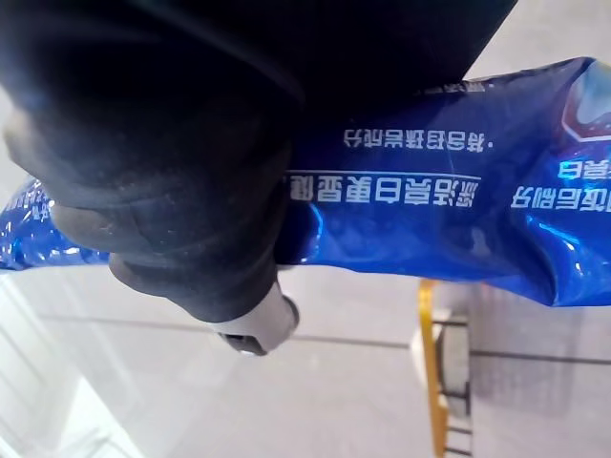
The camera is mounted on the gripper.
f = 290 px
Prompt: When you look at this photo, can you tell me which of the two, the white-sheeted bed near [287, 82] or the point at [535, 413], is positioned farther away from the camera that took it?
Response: Not in the image.

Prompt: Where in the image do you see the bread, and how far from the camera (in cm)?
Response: Not in the image.

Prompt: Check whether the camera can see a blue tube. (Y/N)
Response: Y.

